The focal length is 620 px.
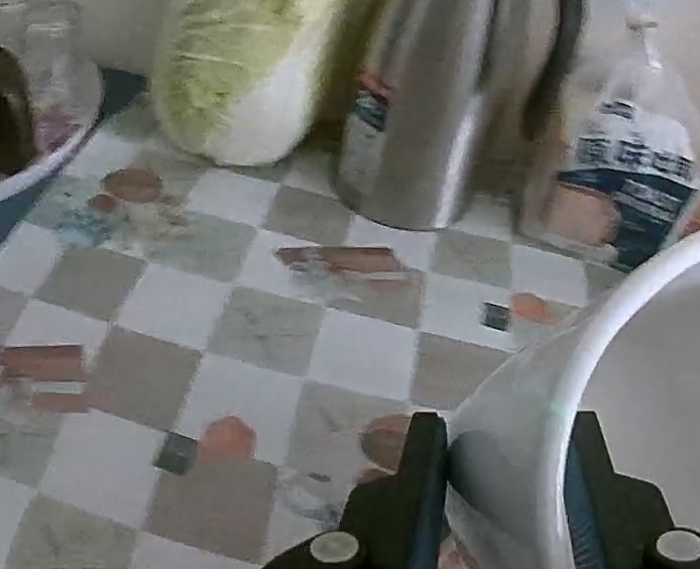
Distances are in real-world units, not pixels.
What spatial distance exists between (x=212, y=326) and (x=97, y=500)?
0.14 metres

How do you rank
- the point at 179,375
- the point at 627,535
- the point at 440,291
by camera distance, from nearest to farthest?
1. the point at 627,535
2. the point at 179,375
3. the point at 440,291

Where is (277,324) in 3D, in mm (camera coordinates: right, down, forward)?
(-49, 27, 416)

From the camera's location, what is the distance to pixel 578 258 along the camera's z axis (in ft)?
1.68

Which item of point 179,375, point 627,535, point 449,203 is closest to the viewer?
point 627,535

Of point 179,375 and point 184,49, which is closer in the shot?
point 179,375

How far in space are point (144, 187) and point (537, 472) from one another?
46.7cm

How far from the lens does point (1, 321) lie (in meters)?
0.38

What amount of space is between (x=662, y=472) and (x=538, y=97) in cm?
29.9

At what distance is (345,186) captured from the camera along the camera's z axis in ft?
1.68

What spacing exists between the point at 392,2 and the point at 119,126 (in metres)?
0.28

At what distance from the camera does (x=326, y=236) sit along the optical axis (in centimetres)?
48.6

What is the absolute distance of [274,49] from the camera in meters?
0.42

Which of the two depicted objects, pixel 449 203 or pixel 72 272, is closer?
pixel 72 272

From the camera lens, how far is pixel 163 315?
0.41 meters

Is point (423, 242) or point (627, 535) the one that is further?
point (423, 242)

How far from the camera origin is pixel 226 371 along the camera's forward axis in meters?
0.38

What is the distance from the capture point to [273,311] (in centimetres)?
42.2

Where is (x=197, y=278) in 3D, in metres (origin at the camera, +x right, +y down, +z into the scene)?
(-0.110, -0.004, 0.432)

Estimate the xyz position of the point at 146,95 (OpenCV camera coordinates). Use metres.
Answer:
(-0.212, -0.184, 0.581)

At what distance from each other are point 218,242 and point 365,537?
0.40 meters

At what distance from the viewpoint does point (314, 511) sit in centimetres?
32.8

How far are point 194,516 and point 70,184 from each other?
29.9cm
